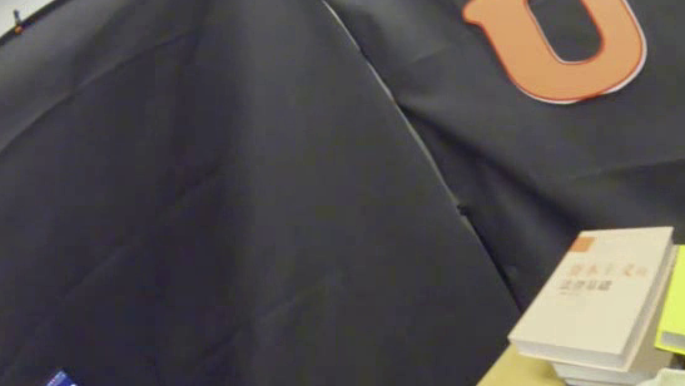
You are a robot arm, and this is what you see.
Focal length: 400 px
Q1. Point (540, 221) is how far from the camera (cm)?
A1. 79.9

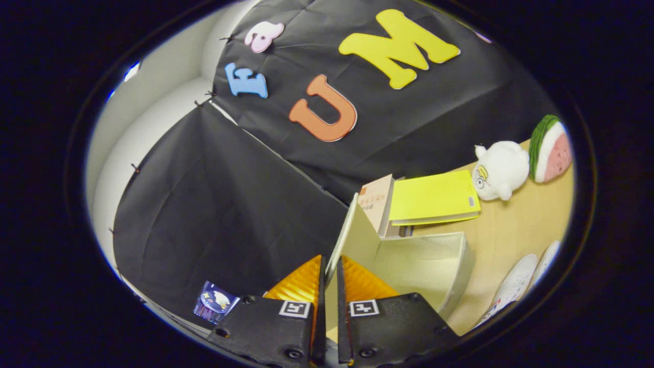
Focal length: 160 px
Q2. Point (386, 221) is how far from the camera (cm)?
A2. 48.3

